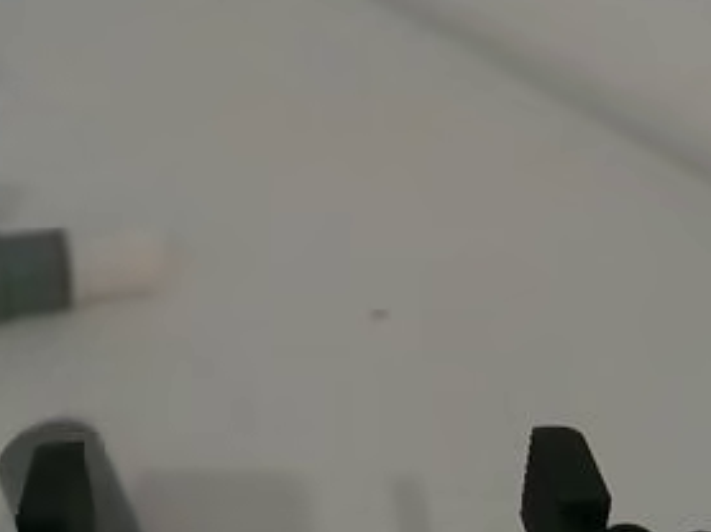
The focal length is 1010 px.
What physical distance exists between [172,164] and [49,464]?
0.620ft

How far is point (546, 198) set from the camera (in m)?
0.355

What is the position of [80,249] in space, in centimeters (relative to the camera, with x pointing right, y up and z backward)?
(-8.4, 0.5, -30.1)

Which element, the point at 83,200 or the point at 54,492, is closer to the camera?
the point at 54,492

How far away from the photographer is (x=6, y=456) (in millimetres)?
252

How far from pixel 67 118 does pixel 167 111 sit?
35 mm

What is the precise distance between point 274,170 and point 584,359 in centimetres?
11.9

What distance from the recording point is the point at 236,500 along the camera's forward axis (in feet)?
0.842

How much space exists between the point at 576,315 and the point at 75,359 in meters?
0.154

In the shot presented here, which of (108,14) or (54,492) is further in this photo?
(108,14)

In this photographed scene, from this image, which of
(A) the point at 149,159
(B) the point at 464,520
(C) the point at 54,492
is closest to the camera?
(C) the point at 54,492

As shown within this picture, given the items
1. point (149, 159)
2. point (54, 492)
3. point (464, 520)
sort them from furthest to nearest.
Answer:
point (149, 159), point (464, 520), point (54, 492)

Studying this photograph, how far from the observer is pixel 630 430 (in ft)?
0.959

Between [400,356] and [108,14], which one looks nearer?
[400,356]

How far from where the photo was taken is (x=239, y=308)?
30.0 cm

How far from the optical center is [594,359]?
1.012 ft

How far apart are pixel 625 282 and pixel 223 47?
17.2 cm

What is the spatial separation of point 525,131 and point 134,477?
200mm

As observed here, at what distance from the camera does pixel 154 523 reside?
24.8 cm

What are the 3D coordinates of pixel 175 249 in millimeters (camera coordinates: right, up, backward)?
(-56, 5, -311)

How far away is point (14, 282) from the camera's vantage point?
0.271 meters

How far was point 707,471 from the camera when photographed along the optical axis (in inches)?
11.30

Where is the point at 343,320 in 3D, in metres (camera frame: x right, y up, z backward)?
(-0.004, -0.017, -0.303)
